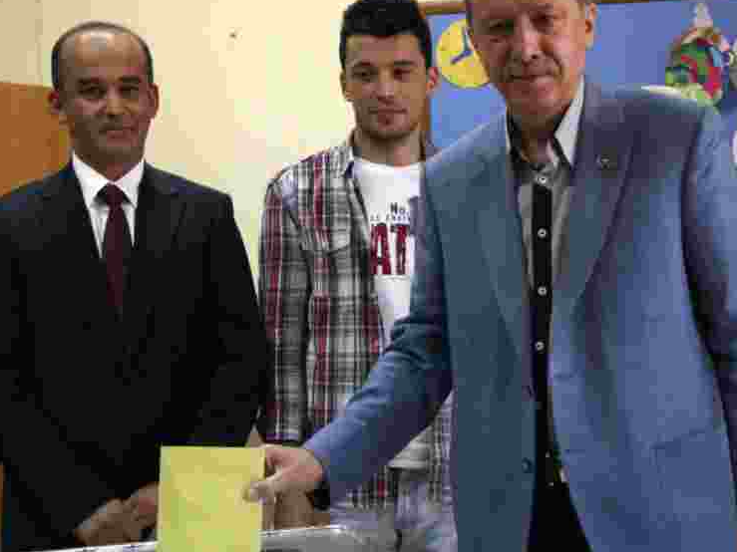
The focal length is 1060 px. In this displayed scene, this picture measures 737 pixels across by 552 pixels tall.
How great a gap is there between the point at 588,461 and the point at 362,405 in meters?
0.36

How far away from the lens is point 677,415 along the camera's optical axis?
4.33 ft

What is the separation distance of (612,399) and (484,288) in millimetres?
224

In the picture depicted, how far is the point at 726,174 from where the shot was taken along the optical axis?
53.7 inches

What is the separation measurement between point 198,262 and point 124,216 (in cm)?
17

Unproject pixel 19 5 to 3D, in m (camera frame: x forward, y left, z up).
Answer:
(4.02, 1.33, 1.03)

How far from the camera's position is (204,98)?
3.95 metres

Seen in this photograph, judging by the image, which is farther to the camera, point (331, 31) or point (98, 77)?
point (331, 31)

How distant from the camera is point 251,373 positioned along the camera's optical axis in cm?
211

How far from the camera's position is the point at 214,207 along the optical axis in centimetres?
219

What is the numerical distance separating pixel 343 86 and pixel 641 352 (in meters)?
1.44

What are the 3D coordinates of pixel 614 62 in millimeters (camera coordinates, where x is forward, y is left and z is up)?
(3378, -773, 672)

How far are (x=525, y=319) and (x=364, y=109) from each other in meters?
1.23

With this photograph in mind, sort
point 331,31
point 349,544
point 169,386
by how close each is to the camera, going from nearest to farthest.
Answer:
point 349,544, point 169,386, point 331,31

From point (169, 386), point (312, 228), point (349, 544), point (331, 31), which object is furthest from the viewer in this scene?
point (331, 31)

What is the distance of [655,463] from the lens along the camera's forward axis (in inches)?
51.8

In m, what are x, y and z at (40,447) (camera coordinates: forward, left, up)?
(1.94, 0.61, -0.32)

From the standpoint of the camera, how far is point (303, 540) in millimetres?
1279

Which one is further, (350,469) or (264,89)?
(264,89)

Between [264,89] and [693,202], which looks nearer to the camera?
[693,202]

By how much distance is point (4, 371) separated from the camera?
2008 millimetres

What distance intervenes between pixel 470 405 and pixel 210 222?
90cm

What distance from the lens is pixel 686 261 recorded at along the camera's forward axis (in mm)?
1359
